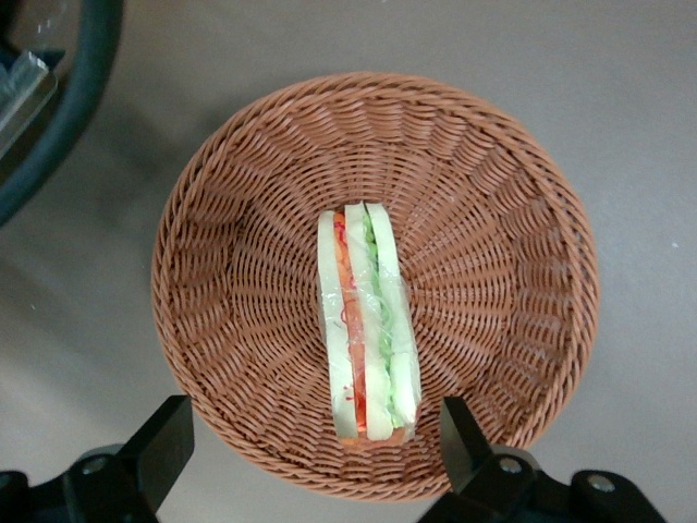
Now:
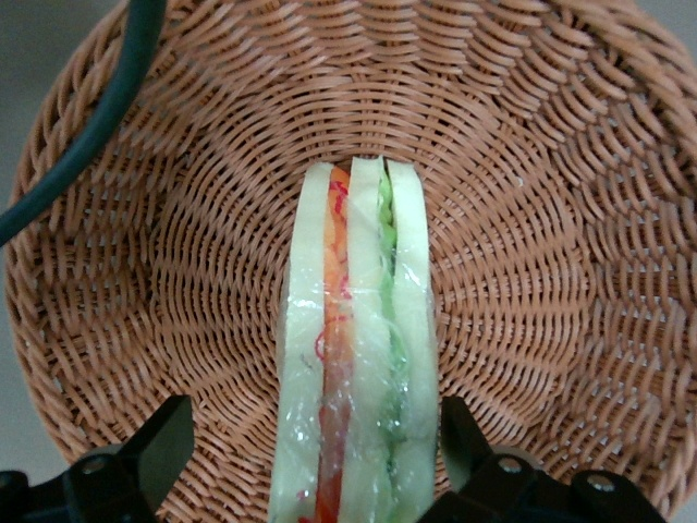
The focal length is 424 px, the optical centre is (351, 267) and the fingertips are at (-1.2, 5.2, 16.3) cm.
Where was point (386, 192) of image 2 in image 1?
[367, 223]
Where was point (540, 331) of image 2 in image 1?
[484, 290]
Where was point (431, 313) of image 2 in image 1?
[403, 288]
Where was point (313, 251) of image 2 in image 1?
[330, 265]
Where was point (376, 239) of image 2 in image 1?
[365, 252]
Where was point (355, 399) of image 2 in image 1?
[365, 337]
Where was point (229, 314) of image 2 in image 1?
[285, 314]
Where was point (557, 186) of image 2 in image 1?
[476, 197]
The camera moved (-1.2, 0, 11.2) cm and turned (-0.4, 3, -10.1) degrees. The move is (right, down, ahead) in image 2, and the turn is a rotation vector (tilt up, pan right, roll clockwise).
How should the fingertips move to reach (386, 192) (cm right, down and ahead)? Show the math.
Same point in image 1: (367, 223)
Lens distortion: small
Corrected for the turn = (367, 223) rotated by (0.4, -3, 10.1) degrees = (353, 222)
Parallax in x = 353 − 386 = -33 px
Pixels from centre = 353 − 351 = 2 px
Depth = (focal length × move right − pixels from centre × move ahead) / parallax = (424 × (-1.2) − 2 × 11.2) / (-33) = (-508.8 − 22.4) / (-33) = -531.2 / (-33) = 16.1 cm
Right of the camera = (x − centre x) × depth / focal length = (386 − 351) × 16.1 / 424 = 1.3 cm
Down from the camera = (y − centre y) × depth / focal length = (192 − 267) × 16.1 / 424 = -2.8 cm
Offset = (right, down, depth) − fingertips = (1.3, -2.8, 16.1) − (-1.2, 5.2, 16.3) = (2.5, -8.0, -0.2) cm
Would closing now pinch that exact spot? no
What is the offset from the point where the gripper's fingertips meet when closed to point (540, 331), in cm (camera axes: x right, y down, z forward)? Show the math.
Same point in image 1: (484, 290)
Lens distortion: small
Corrected for the turn = (484, 290) rotated by (0.4, -3, 10.1) degrees = (454, 307)
Parallax in x = 454 − 540 = -86 px
Pixels from centre = 454 − 351 = 103 px
Depth = (focal length × move right − pixels from centre × move ahead) / parallax = (424 × (-1.2) − 103 × 11.2) / (-86) = (-508.8 − 1153.6) / (-86) = -1662.4 / (-86) = 19.3 cm
Right of the camera = (x − centre x) × depth / focal length = (540 − 351) × 19.3 / 424 = 8.6 cm
Down from the camera = (y − centre y) × depth / focal length = (331 − 267) × 19.3 / 424 = 2.9 cm
Offset = (right, down, depth) − fingertips = (8.6, 2.9, 19.3) − (-1.2, 5.2, 16.3) = (9.8, -2.3, 3.0) cm
Would closing now pinch that exact spot? no
